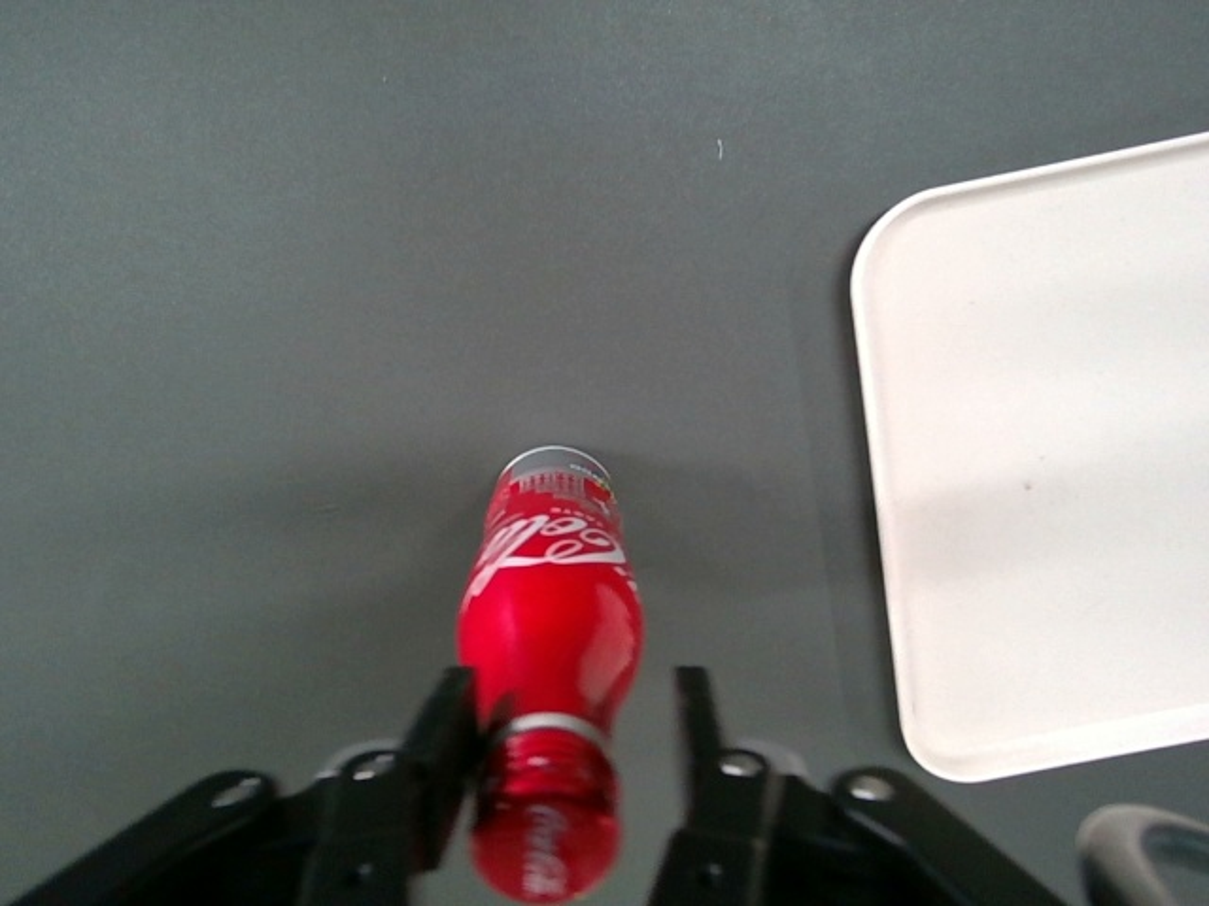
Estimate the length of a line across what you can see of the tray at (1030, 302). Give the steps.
Real size ≈ 26.7 cm
Edges: (1030, 170), (1030, 771)
Size in pixels = 771 − 170 = 601 px
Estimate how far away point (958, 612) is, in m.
0.322
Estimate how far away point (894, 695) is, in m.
0.332
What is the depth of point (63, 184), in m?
0.267
